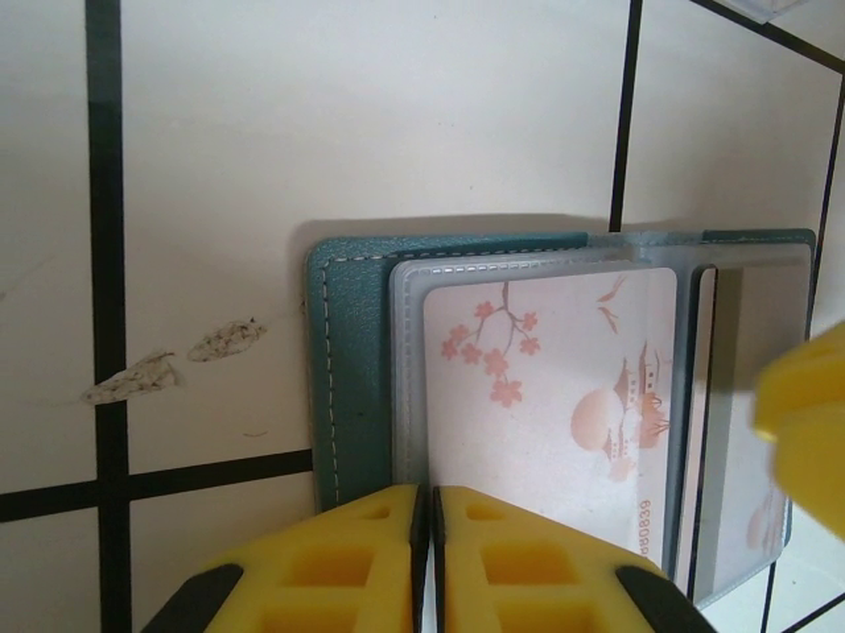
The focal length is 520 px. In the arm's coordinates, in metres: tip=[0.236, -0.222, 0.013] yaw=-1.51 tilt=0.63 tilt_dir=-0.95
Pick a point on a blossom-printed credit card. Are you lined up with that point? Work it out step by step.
Blossom-printed credit card: pixel (555, 397)
Where the gripper would land if it went straight down: (408, 494)
Offset right in the image ~ 0.025 m
Offset up in the image ~ 0.019 m
Image right, in the arm's axes = (cos(yaw), sin(yaw)) = (cos(-1.51), sin(-1.51)) = (0.061, -0.998)
Image up, in the arm's axes = (-sin(yaw), cos(yaw)) = (0.998, 0.061)
Move = offset right * image right + offset up * image up = 0.025 * (0.061, -0.998) + 0.019 * (0.998, 0.061) = (0.020, -0.024) m
Goal = tip + move = (0.236, -0.222) + (0.020, -0.024) = (0.256, -0.246) m
Length of the move = sqrt(0.020**2 + (-0.024)**2) = 0.031 m
Lined up (within 0.02 m)? 0.031 >= 0.02, so no
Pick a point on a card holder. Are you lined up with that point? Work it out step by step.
Card holder: pixel (346, 383)
Where the gripper would land if it went straight down: (408, 494)
Offset right in the image ~ -0.014 m
Offset up in the image ~ 0.025 m
Image right, in the arm's axes = (cos(yaw), sin(yaw)) = (cos(-1.51), sin(-1.51)) = (0.061, -0.998)
Image up, in the arm's axes = (-sin(yaw), cos(yaw)) = (0.998, 0.061)
Move = offset right * image right + offset up * image up = -0.014 * (0.061, -0.998) + 0.025 * (0.998, 0.061) = (0.024, 0.015) m
Goal = tip + move = (0.236, -0.222) + (0.024, 0.015) = (0.260, -0.207) m
Length of the move = sqrt(0.024**2 + 0.015**2) = 0.028 m
Lined up (within 0.02 m)? 0.028 >= 0.02, so no
